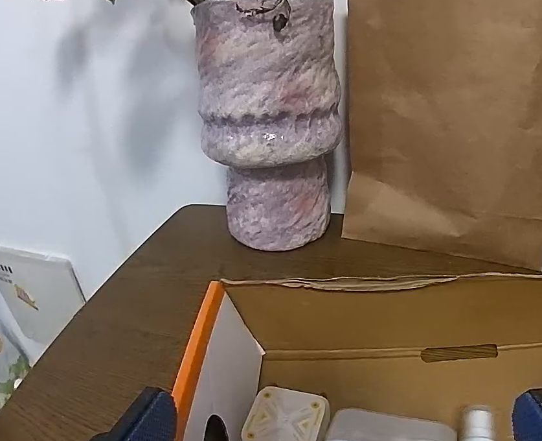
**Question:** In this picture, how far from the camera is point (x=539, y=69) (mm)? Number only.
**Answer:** 263

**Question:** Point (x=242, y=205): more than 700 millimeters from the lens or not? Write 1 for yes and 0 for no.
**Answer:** 0

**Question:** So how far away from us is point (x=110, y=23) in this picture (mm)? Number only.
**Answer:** 455

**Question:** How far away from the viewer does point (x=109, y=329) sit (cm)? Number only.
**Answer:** 31.6

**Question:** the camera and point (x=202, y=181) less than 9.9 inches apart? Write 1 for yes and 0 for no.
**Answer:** 0

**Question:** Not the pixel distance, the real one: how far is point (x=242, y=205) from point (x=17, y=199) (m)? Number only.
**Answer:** 0.588

